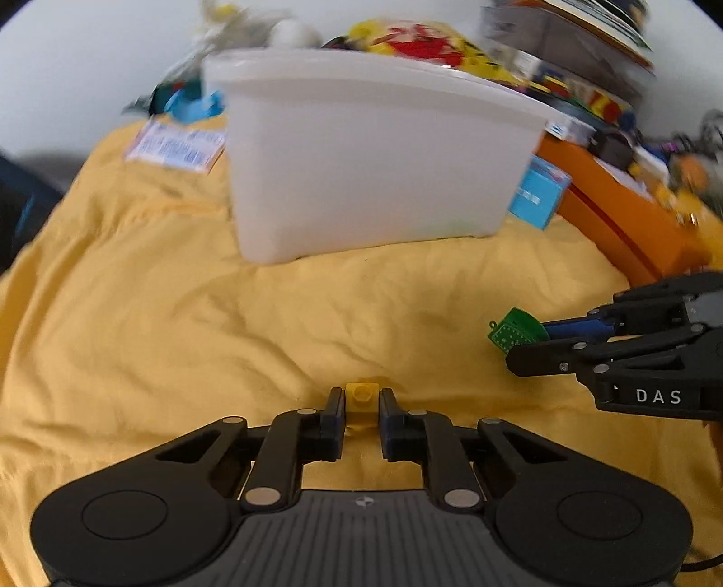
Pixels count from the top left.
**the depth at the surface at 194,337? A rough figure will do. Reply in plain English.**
Somewhere near 0.17 metres.

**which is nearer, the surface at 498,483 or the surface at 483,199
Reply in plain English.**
The closer one is the surface at 498,483.

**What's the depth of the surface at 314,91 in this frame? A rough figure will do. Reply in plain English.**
Looks like 0.14 metres.

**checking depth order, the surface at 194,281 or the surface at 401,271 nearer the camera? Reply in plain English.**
Closer: the surface at 194,281

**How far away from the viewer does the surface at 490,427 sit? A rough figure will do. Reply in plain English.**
Approximately 0.09 metres.

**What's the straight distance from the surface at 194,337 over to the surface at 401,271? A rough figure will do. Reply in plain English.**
About 0.15 metres apart.

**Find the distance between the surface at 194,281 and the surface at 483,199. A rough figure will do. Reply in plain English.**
roughly 0.24 metres

